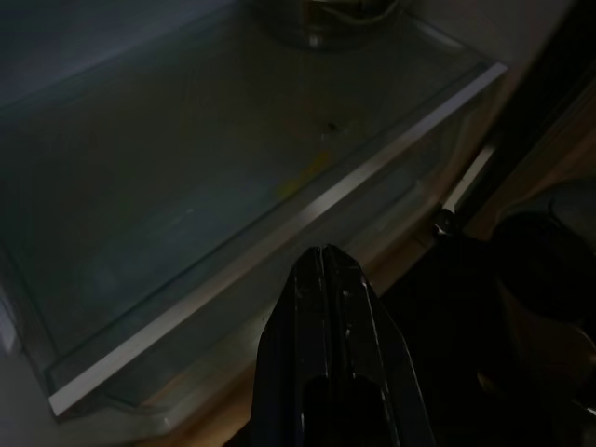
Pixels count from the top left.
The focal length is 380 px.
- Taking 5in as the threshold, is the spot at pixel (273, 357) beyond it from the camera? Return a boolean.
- false
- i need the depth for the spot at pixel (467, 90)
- 14.8in
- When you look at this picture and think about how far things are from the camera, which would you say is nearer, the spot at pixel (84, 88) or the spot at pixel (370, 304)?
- the spot at pixel (370, 304)
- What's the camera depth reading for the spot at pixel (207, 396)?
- 17.3in
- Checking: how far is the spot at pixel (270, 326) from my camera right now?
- 3.2in
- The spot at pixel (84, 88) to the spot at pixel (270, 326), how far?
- 14.7in
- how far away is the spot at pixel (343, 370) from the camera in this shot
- 2.7in
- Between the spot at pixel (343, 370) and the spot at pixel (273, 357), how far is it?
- 0.5in
